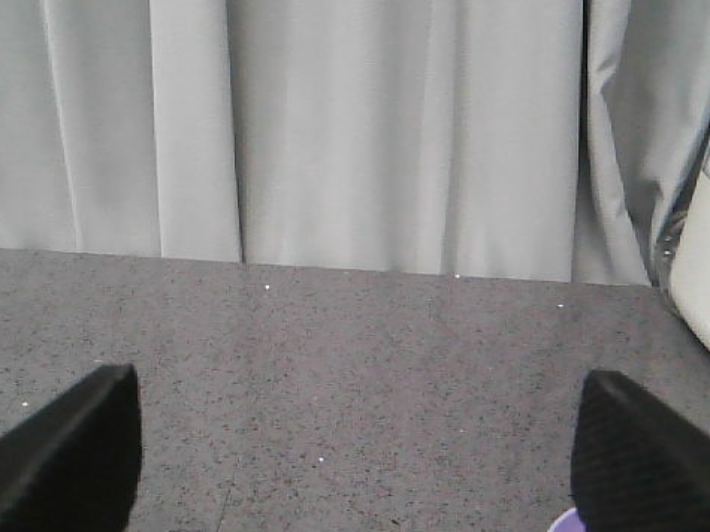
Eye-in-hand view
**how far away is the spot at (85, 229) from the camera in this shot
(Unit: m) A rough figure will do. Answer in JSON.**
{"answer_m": 0.84}

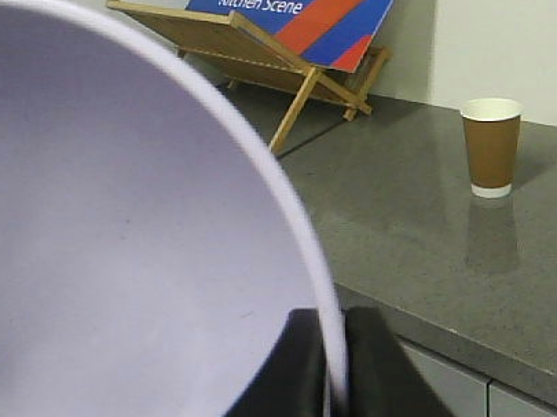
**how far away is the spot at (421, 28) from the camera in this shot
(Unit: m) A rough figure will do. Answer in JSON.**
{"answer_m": 1.31}

